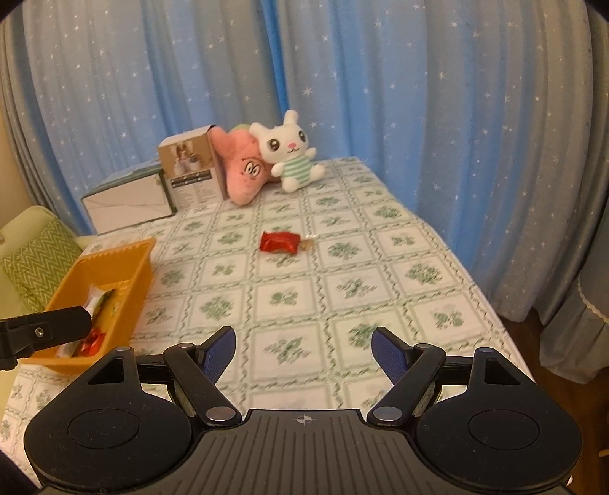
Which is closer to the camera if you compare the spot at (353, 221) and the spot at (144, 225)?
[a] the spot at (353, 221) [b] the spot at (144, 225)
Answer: [a] the spot at (353, 221)
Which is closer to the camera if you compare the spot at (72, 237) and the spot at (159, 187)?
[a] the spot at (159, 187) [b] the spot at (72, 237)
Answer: [a] the spot at (159, 187)
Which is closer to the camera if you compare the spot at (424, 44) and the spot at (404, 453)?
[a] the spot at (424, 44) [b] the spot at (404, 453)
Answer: [b] the spot at (404, 453)
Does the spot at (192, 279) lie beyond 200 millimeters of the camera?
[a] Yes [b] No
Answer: [a] Yes
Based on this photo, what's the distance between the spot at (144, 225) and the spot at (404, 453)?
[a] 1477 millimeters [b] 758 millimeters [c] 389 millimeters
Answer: [b] 758 millimeters
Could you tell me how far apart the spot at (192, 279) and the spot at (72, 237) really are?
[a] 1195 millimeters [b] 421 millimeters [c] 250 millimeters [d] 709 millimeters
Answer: [a] 1195 millimeters
